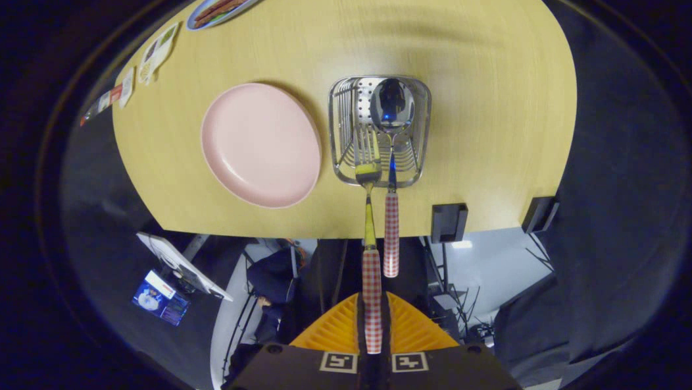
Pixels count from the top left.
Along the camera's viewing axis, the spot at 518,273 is 1.155 metres out.
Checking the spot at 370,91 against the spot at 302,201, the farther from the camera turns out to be the spot at 302,201.
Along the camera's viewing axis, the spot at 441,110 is 0.211 metres out.
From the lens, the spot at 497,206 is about 0.271 metres away.
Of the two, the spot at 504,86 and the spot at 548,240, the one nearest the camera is the spot at 504,86.
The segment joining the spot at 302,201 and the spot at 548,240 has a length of 1.371 metres.
